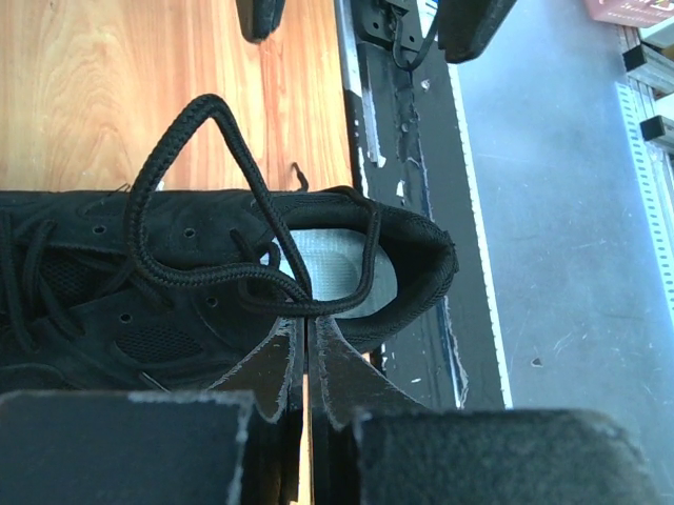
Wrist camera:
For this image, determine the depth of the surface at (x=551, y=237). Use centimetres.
Roughly 46.7 cm
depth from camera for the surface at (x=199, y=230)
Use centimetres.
Roughly 15.6 cm
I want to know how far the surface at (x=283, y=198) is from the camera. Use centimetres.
Roughly 19.1 cm
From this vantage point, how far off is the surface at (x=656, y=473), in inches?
Roughly 19.1 in
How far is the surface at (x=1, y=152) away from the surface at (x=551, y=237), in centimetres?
Roughly 45.7 cm
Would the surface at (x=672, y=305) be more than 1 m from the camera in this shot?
No
